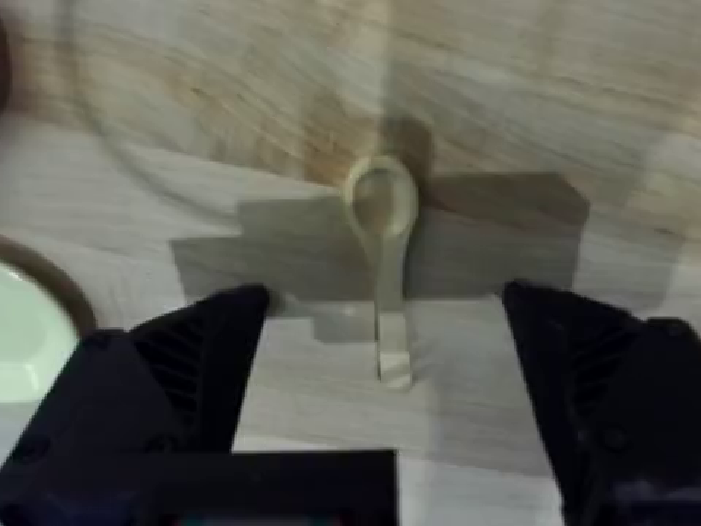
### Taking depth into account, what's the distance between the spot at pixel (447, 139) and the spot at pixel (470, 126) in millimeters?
8 millimeters

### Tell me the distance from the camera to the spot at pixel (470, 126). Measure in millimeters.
168 millimeters

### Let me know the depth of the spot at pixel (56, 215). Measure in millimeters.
193 millimeters

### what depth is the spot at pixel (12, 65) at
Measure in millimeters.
164 millimeters

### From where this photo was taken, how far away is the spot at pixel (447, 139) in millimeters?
170 millimeters

